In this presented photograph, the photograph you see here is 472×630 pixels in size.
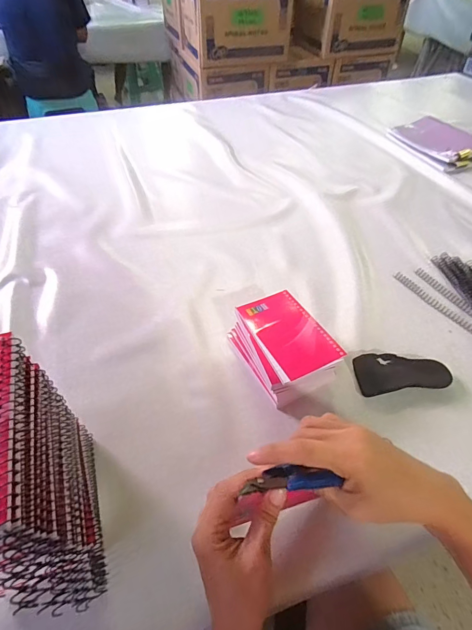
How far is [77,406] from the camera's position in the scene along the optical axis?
458 mm

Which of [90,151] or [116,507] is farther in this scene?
[90,151]

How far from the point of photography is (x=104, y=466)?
41.0cm

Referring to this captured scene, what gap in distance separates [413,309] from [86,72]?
2.023 m

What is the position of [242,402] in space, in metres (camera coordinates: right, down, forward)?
(0.007, 0.108, 0.464)

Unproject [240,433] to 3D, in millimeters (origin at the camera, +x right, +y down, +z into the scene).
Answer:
(5, 137, 433)

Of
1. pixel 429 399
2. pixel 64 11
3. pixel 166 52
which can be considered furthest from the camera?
pixel 166 52

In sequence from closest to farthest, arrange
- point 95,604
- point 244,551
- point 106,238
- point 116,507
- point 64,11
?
point 244,551 < point 95,604 < point 116,507 < point 106,238 < point 64,11

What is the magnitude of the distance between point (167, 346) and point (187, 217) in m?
0.329

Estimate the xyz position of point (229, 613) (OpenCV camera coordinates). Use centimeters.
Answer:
(-0.4, 21.9, 27.5)

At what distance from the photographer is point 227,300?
1.929 ft

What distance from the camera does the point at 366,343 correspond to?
0.530 metres

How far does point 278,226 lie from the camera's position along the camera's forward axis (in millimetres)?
722

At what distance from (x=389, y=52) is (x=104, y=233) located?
1702 mm

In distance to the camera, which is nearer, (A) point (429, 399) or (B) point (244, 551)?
(B) point (244, 551)

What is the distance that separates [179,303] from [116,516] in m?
0.305

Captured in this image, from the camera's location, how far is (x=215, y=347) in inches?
20.47

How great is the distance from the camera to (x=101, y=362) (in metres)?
0.506

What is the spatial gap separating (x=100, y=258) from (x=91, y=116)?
633 millimetres

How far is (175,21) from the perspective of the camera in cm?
167.4

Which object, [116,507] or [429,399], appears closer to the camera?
[116,507]

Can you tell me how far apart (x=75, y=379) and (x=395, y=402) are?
0.405 meters

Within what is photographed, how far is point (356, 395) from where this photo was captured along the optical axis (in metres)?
0.464
